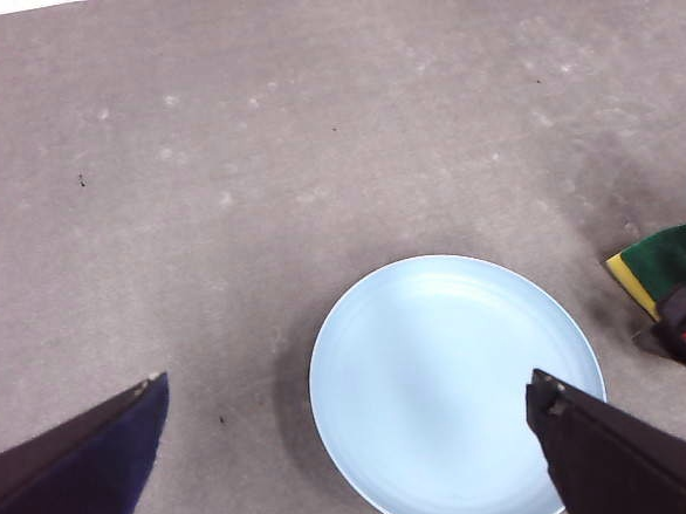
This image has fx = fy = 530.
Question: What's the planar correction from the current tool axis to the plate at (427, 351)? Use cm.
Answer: To line the gripper up with the plate at (427, 351) in its own frame, it should move 5.9 cm to the right and 11.7 cm down.

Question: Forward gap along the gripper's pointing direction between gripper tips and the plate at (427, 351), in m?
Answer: The plate at (427, 351) lies ahead of the gripper tips, along the gripper axis, by 0.241 m.

